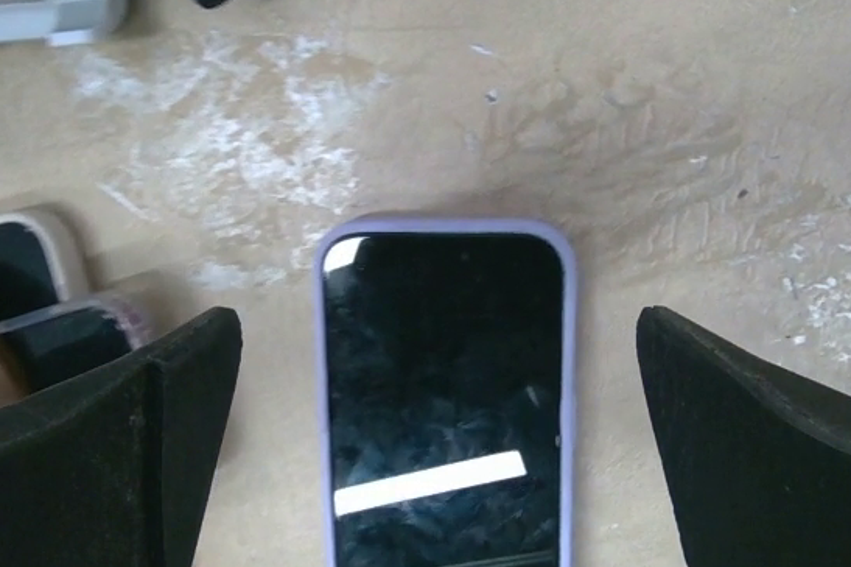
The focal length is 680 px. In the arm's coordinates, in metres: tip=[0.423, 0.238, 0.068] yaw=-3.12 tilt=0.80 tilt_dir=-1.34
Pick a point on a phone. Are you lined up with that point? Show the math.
Phone: at (444, 292)
Spot straight below the gripper: (471, 289)
Error right in the image ≈ -0.008 m
Error up in the image ≈ -0.001 m
Image right, in the arm's axes = (cos(yaw), sin(yaw)) = (cos(-3.12), sin(-3.12)) = (-1.000, -0.022)
Image up, in the arm's axes = (-sin(yaw), cos(yaw)) = (0.022, -1.000)
Move = error right × image right + error up × image up = -0.008 × (-1.000, -0.022) + (-0.001) × (0.022, -1.000) = (0.008, 0.001) m
New position = tip + move = (0.423, 0.238) + (0.008, 0.001) = (0.431, 0.239) m
Distance to move = √(0.008² + 0.001²) = 0.008 m
Lined up (within 0.02 m)? 0.008 < 0.02, so yes
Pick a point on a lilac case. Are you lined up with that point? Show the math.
Lilac case: at (375, 225)
Spot straight below the gripper: (471, 289)
Error right in the image ≈ -0.028 m
Error up in the image ≈ 0.018 m
Image right, in the arm's axes = (cos(yaw), sin(yaw)) = (cos(-3.12), sin(-3.12)) = (-1.000, -0.022)
Image up, in the arm's axes = (-sin(yaw), cos(yaw)) = (0.022, -1.000)
Move = error right × image right + error up × image up = -0.028 × (-1.000, -0.022) + 0.018 × (0.022, -1.000) = (0.028, -0.017) m
New position = tip + move = (0.423, 0.238) + (0.028, -0.017) = (0.451, 0.221) m
Distance to move = √(0.028² + (-0.017)²) = 0.033 m
Lined up (within 0.02 m)? 0.033 ≥ 0.02, so no
